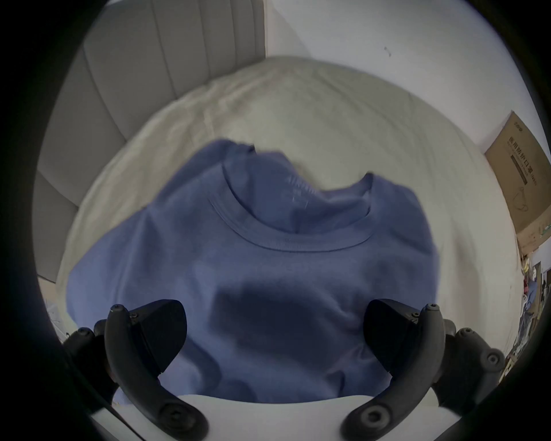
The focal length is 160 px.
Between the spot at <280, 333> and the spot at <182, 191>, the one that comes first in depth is the spot at <280, 333>.
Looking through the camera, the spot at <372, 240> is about 153 millimetres away.
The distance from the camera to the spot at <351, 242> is 144 millimetres.
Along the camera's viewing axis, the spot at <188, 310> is 125 millimetres out.
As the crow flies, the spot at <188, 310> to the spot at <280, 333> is 89 millimetres.
